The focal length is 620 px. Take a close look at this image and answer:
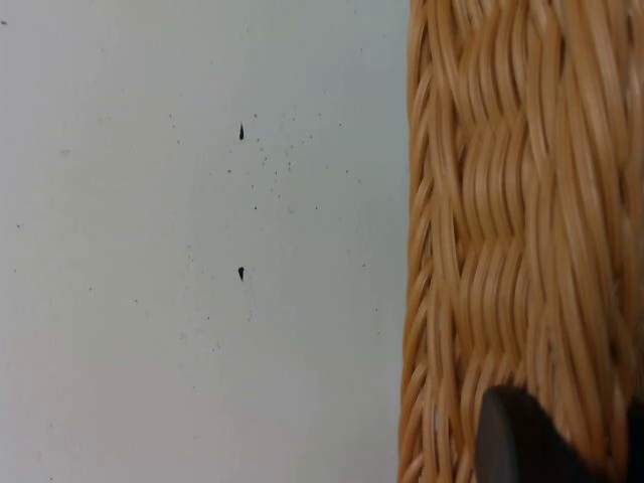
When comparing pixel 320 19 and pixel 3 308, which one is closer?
pixel 3 308

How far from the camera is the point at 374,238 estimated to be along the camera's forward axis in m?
0.27

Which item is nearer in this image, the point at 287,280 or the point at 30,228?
the point at 30,228

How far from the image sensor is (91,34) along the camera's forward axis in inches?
8.62

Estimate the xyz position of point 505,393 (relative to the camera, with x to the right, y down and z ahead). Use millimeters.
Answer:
(32, 25, 111)

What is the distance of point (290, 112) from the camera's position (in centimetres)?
25.6

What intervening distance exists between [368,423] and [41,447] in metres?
0.13

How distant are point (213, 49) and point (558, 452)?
0.20 metres

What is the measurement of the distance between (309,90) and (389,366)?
0.12 metres

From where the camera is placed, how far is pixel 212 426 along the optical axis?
9.25 inches

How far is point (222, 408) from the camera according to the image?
0.778 ft

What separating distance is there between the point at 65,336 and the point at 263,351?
2.89 inches

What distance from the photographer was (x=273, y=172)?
0.825ft

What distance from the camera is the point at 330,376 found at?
260mm

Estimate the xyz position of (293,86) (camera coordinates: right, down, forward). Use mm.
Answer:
(-14, -69, 257)

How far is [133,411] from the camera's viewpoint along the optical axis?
0.722 feet

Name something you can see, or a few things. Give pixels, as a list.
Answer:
- weave [523,202]
